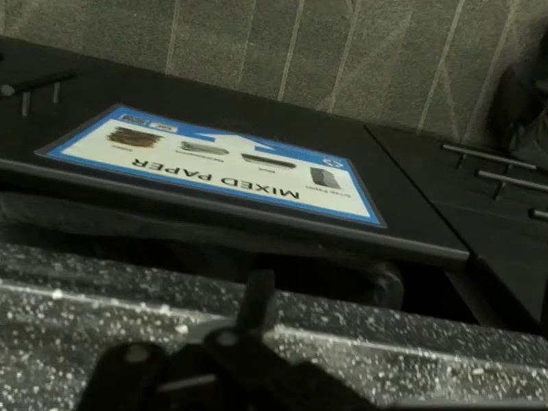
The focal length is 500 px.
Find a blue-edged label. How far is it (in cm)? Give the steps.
Location: (134, 143)
Edges: (78, 130), (366, 193)
Apparent size = sqrt((366 - 78)^2 + (193 - 130)^2) = 295 px
Real size: about 28.4 cm
Distance from the camera = focal length * real size / apparent size = 500 * 28.4 / 295 = 48.1 cm
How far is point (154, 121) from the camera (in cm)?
58.3
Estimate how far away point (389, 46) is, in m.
1.026
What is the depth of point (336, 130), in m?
0.819
